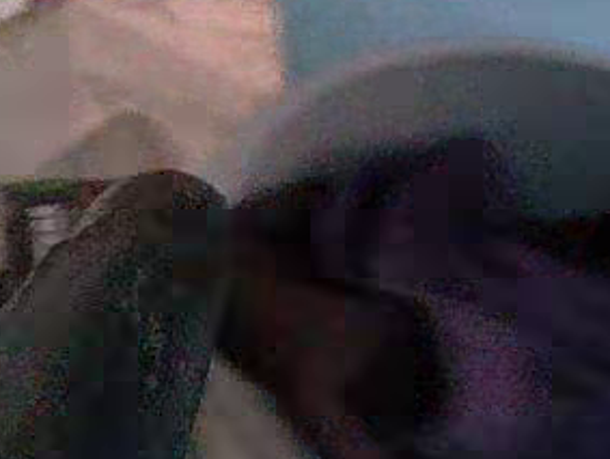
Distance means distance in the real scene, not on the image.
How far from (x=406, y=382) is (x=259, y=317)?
5.5cm

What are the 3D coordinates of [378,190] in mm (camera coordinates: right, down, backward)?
(38, -20, -450)

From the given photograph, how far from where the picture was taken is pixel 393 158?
48.1 cm

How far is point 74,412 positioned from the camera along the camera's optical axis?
69mm

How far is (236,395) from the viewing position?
0.303 m

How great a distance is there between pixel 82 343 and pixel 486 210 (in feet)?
1.356

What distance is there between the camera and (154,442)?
8.4 centimetres

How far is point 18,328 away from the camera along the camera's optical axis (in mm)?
73

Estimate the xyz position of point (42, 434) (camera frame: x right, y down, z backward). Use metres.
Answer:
(-0.018, 0.014, -0.066)

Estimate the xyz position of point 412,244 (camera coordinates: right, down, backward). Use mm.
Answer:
(50, 7, -403)

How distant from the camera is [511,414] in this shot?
301 mm

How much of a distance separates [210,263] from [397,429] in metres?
0.208

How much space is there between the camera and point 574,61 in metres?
0.484

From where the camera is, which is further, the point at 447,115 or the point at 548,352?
the point at 447,115

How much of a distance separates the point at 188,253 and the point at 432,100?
42.5 cm

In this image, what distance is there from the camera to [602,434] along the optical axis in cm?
31.9

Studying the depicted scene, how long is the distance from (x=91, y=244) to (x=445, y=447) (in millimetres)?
225

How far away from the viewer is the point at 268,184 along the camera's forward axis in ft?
1.417

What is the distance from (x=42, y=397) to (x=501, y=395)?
0.254 m
